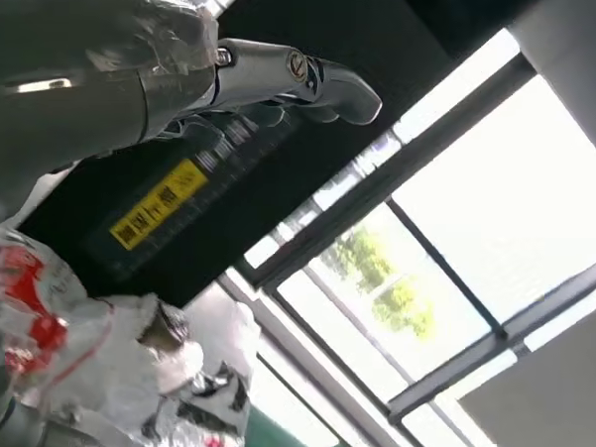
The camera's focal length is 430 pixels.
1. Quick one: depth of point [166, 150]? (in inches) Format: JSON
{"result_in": 12.2}
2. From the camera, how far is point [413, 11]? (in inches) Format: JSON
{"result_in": 11.1}
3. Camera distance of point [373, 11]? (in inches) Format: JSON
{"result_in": 11.2}
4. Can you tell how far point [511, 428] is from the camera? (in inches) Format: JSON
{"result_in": 79.5}
